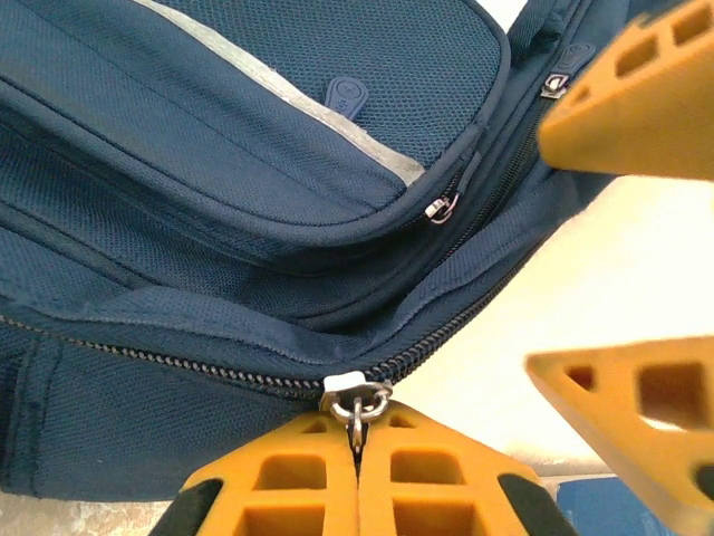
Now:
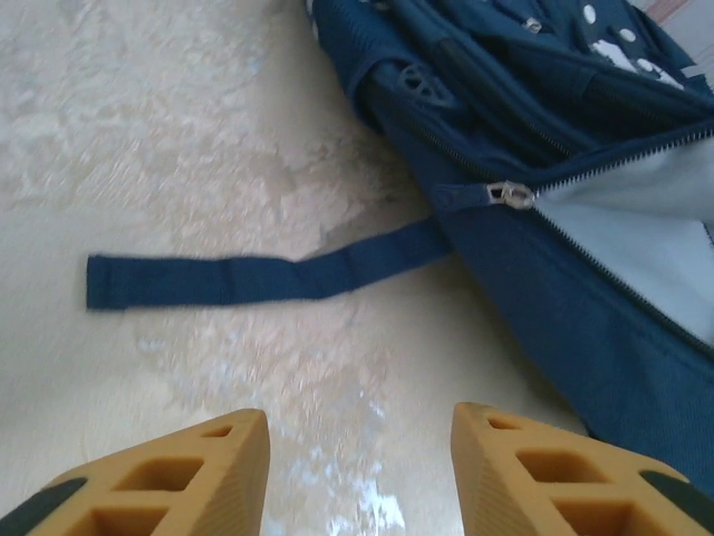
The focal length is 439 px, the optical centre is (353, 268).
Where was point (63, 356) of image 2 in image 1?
out of view
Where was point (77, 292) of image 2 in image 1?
out of view
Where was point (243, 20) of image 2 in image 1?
out of view
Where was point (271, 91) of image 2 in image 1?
out of view
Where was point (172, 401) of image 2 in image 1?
out of view
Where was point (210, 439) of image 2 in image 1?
on the gripper
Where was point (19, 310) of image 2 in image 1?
out of view
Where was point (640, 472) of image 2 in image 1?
on the gripper
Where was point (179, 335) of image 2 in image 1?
out of view
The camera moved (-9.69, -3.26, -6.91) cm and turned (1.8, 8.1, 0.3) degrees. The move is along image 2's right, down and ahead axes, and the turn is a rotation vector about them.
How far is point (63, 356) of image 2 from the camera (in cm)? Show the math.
Match in image 1: out of view, so can't triangulate
Estimated depth ≈ 17.2 cm
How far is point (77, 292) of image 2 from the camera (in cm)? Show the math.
Match in image 1: out of view, so can't triangulate
Estimated depth ≈ 18.2 cm
